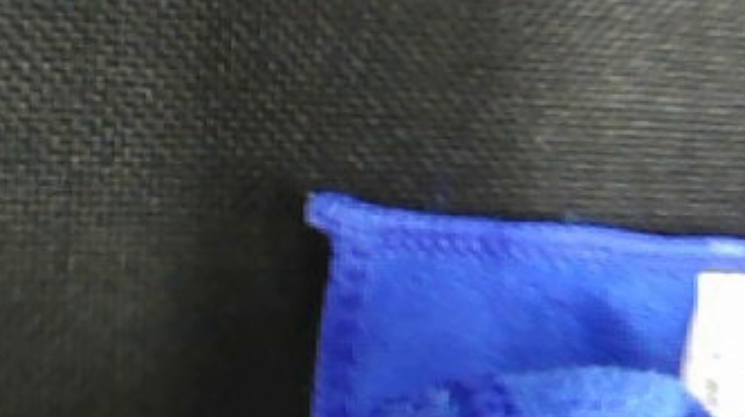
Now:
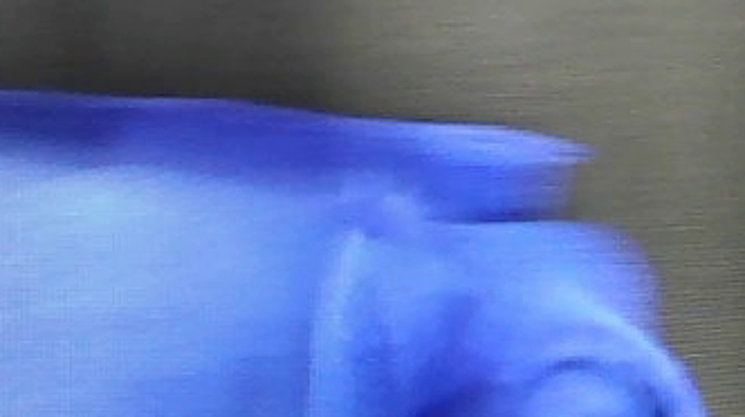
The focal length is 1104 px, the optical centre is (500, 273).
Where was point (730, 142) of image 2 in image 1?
out of view
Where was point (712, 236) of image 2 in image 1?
out of view
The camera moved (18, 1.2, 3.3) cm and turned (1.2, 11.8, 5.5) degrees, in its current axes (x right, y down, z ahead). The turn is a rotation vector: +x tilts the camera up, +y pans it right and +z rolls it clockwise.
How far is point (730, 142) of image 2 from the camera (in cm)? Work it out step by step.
Match in image 1: out of view, so can't triangulate
Depth by eye ~ 27.0 cm
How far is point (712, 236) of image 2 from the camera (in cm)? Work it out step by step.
Match in image 1: out of view, so can't triangulate
Depth by eye ~ 26.9 cm
